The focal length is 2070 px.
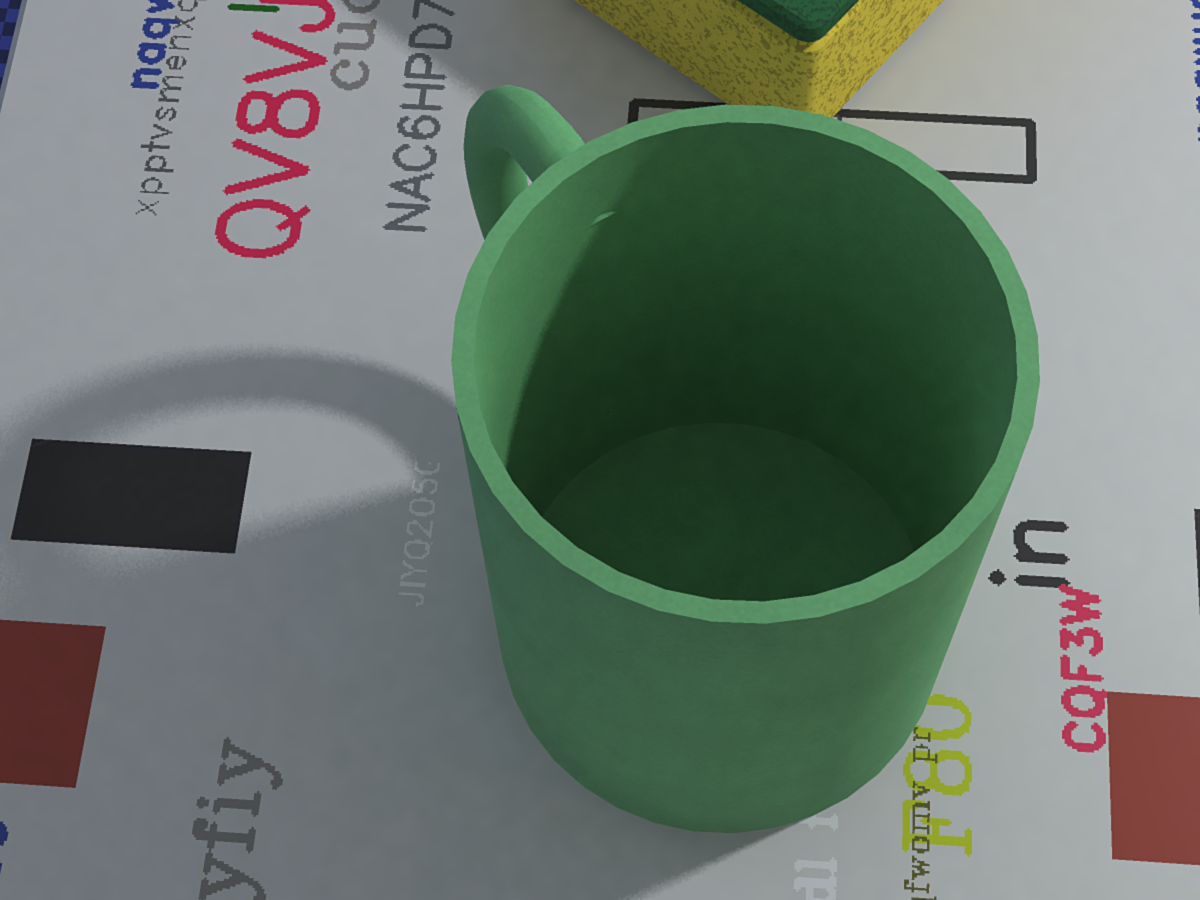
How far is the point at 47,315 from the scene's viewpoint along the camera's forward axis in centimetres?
39.8

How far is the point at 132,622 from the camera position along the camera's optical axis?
371 millimetres

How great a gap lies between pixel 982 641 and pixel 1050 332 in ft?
0.21

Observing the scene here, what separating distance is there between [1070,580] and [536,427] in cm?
10.3

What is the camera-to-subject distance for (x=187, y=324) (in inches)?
15.63

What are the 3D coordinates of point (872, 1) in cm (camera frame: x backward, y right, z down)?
(-38.9, 5.1, -8.4)

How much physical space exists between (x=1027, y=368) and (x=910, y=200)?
3.3 centimetres

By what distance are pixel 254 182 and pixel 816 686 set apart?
180mm

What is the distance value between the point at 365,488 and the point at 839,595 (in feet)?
0.46

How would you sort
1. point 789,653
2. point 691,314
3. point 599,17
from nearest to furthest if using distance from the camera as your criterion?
point 789,653 < point 691,314 < point 599,17

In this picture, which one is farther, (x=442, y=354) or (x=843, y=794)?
(x=442, y=354)

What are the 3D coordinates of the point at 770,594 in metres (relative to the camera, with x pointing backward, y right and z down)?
(-0.366, 0.030, 0.026)

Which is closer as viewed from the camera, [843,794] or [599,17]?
[843,794]

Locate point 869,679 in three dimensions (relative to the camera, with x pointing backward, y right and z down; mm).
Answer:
(-295, 38, 33)

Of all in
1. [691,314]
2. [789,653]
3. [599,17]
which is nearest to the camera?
[789,653]

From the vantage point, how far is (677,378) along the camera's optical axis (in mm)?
364

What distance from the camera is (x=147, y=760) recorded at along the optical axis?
1.180 ft

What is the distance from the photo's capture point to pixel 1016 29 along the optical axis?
1.388 feet

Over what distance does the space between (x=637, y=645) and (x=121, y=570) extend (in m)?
0.13

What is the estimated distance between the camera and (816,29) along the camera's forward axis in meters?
0.38

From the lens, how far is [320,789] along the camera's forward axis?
0.36 metres

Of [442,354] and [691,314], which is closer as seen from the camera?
[691,314]

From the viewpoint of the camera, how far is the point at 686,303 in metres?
0.34
